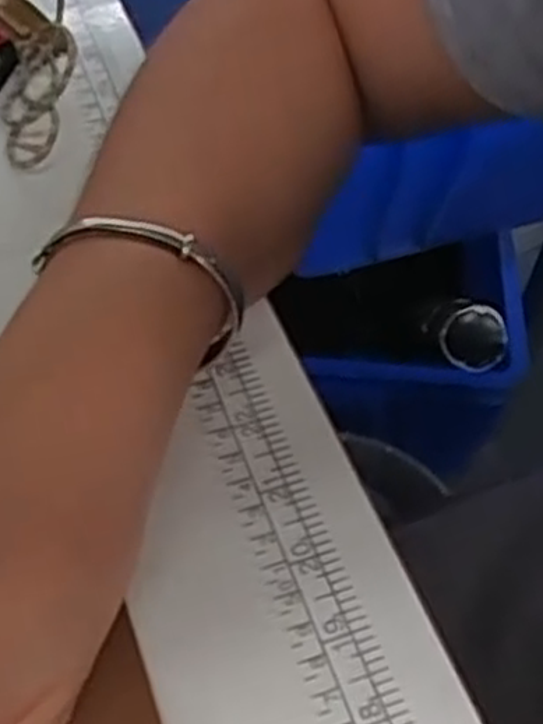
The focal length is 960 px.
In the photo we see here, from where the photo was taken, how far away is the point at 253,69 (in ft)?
1.060

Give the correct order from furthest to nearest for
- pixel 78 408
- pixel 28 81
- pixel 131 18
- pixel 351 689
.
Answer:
pixel 131 18
pixel 28 81
pixel 351 689
pixel 78 408

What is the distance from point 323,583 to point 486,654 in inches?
7.13

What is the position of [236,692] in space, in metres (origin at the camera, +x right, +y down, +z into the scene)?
(-0.009, 0.089, 0.256)

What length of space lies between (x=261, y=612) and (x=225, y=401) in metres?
0.074

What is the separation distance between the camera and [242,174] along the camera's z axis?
307 mm

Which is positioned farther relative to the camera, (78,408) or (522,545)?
(522,545)

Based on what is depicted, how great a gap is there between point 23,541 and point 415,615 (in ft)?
0.387

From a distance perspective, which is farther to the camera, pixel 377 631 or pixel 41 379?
pixel 377 631

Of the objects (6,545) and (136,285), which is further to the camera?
(136,285)

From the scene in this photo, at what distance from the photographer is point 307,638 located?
266 mm

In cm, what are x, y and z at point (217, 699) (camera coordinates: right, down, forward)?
(-1.5, 9.1, 25.4)

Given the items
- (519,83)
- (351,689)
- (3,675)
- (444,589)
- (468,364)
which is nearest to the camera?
(3,675)

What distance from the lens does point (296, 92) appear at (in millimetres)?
320

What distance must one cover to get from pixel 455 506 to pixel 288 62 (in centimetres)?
28.9

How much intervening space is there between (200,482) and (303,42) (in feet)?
0.496

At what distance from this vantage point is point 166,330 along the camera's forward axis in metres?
0.254

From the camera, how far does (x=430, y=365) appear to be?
0.839 meters

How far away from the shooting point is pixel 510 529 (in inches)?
19.25

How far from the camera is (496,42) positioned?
1.023ft

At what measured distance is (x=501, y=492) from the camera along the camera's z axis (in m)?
0.529

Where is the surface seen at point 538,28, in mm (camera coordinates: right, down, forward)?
(82, -102, 300)

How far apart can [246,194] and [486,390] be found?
0.581 meters
